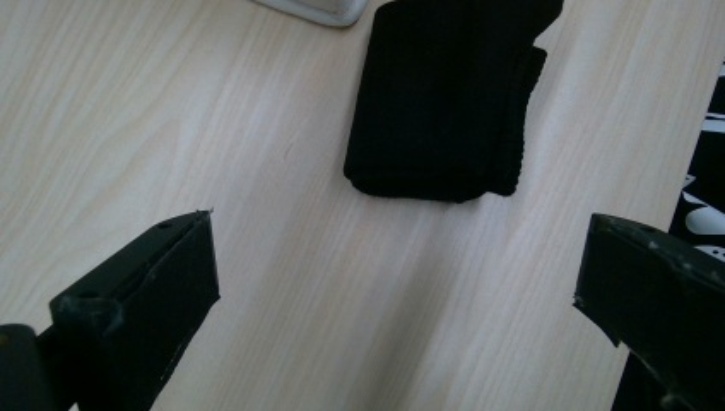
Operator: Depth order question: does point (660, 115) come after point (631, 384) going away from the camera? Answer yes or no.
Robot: Yes
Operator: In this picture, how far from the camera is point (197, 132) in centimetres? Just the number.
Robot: 18.2
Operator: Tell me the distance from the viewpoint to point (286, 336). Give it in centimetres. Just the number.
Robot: 16.6
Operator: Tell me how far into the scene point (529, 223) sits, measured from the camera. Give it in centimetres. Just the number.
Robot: 17.3
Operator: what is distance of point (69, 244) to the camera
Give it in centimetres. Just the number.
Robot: 17.4
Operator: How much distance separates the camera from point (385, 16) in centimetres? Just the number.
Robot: 16.9
